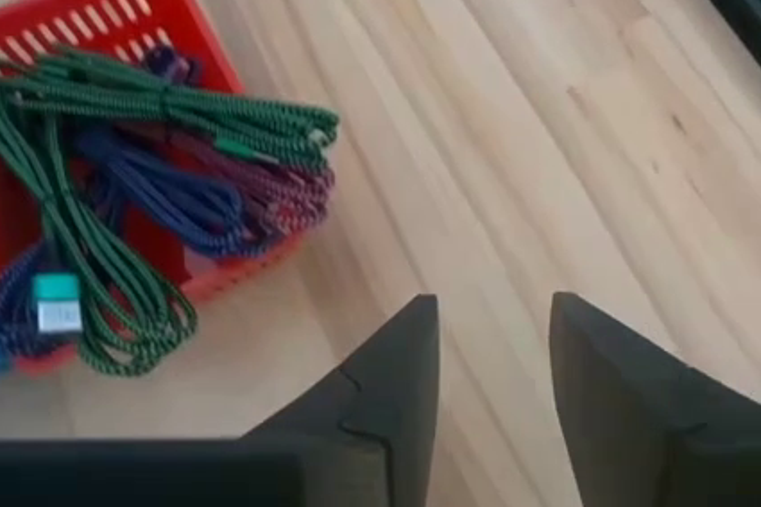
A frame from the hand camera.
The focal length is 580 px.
With respect to the gripper tips, the lateral displacement of the red basket seen at (147, 0) is 14.9 centimeters to the left.
To be aimed dead at the red basket seen at (147, 0), I should move in my camera view up.
